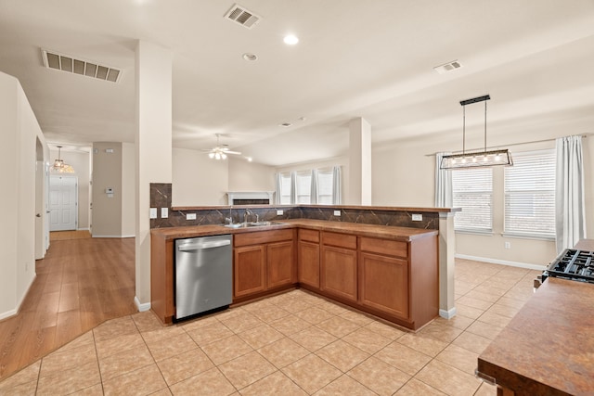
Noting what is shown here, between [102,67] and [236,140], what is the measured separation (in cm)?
452

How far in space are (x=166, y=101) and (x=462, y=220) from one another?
6.09 m

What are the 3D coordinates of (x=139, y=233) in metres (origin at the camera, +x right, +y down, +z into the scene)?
(-1.75, 0.39, 3.09)

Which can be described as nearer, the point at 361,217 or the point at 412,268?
the point at 412,268

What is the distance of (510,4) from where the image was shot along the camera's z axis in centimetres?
231

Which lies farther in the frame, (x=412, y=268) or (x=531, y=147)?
(x=531, y=147)

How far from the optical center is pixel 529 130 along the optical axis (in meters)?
5.12

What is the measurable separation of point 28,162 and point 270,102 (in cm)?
353

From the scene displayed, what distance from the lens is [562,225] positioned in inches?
187

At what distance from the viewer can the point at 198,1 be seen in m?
2.34

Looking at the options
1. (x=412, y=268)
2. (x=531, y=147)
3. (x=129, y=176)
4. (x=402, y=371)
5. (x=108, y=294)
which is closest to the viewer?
(x=402, y=371)

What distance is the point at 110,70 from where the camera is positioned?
367cm

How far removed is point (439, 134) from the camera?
236 inches

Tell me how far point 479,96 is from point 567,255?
10.6 feet

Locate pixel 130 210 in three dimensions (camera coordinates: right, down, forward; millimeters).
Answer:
(-5027, 364, 8359)

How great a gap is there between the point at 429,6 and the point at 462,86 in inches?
77.9

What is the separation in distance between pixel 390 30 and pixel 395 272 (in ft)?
7.84

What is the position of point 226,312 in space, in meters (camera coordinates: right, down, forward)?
(-0.78, 1.29, 3.10)

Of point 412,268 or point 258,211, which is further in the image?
point 258,211

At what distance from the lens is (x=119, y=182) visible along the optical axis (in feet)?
27.3

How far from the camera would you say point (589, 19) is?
246 centimetres

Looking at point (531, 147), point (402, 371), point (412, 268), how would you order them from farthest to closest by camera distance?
point (531, 147)
point (412, 268)
point (402, 371)

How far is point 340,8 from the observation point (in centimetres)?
244
